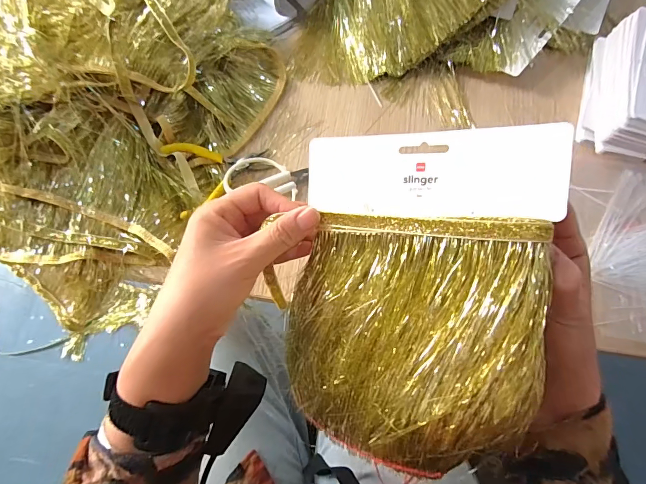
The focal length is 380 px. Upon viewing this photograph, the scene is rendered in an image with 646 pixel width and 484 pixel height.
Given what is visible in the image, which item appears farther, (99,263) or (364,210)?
(99,263)

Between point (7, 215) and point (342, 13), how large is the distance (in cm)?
43.6

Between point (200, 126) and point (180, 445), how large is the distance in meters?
0.319

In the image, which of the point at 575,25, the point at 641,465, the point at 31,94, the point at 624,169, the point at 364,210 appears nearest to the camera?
the point at 364,210

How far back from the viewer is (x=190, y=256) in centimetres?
25.0

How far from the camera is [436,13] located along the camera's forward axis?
0.447 m

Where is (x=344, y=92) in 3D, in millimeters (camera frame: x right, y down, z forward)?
(27, -187, 468)

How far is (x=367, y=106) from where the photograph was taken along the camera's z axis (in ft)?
1.515

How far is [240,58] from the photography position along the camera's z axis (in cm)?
46.2

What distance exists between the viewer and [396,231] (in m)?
0.234

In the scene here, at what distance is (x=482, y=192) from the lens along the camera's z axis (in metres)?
0.229

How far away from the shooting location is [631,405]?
1427 millimetres

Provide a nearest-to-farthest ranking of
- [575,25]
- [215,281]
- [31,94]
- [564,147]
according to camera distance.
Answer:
[564,147]
[215,281]
[31,94]
[575,25]

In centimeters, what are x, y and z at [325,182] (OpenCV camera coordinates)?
(0.2, -4.4, 27.5)

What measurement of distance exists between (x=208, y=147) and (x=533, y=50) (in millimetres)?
410

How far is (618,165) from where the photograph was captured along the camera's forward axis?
443mm

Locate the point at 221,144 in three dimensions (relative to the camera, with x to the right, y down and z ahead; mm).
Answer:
(-116, -112, 431)

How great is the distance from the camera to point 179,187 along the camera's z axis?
40.2cm

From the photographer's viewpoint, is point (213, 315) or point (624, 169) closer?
point (213, 315)

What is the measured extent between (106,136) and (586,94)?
56.2cm

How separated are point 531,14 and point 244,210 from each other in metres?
0.459

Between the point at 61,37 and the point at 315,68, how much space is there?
273mm
